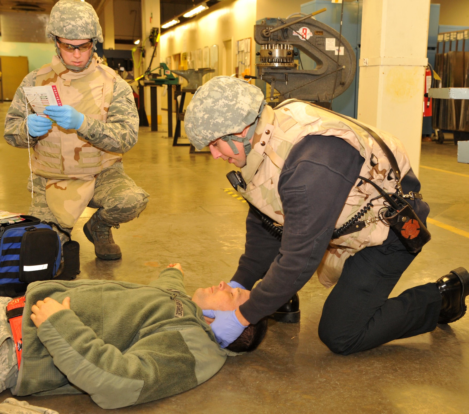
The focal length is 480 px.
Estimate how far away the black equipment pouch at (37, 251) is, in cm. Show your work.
Edges: (31, 226), (31, 282)
Physical span ≈ 27.2 cm
Span in pixels = 282 - 226 = 56 px
Distance from the camera = focal length · physical span / span in pixels = 480 · 27.2 / 56 = 233.1 cm
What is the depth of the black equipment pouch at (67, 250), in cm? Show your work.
Edges: (58, 224), (65, 280)
Physical span ≈ 31.7 cm
Span in pixels = √((65 - 58)² + (280 - 224)²) = 56 px
Distance from the camera = focal length · physical span / span in pixels = 480 · 31.7 / 56 = 271.7 cm
